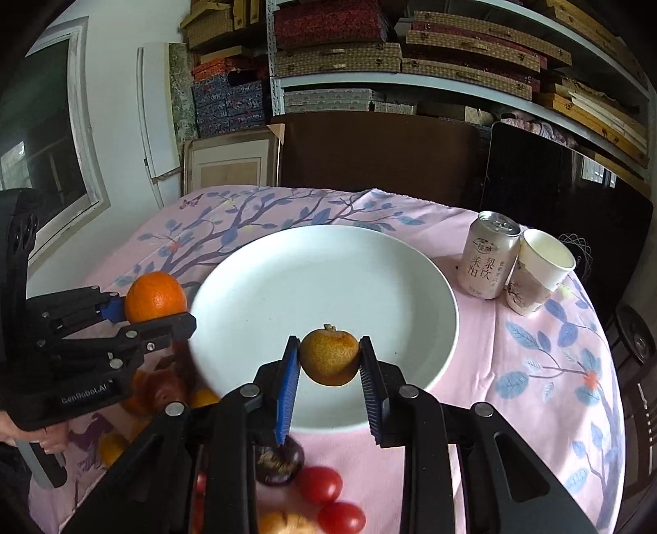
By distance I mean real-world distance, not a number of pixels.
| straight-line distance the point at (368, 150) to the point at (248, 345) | 94.5 cm |
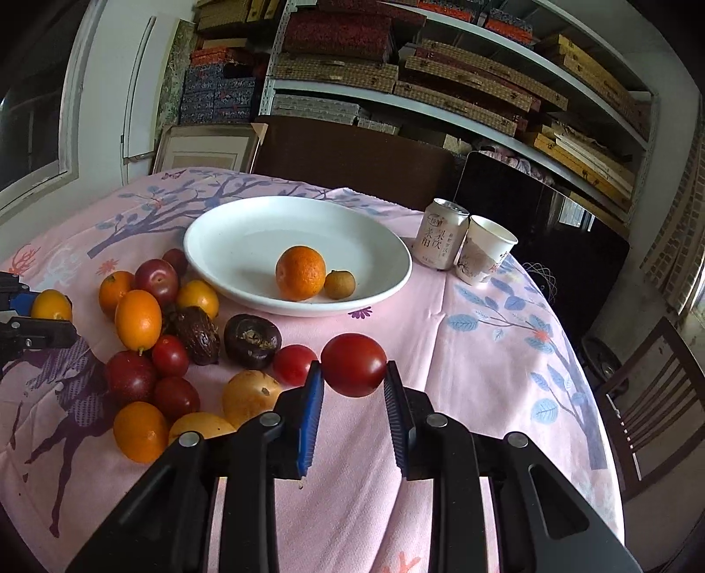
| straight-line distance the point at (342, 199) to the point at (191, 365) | 44.4 cm |
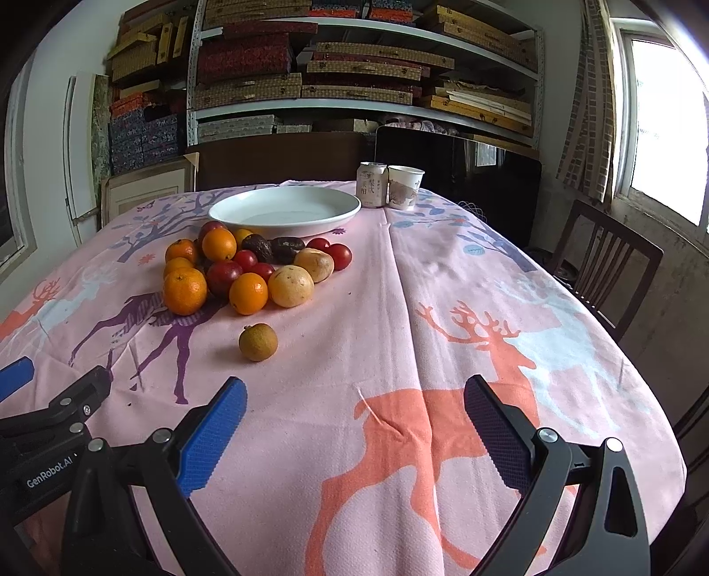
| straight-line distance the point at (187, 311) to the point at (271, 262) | 12.5 cm |
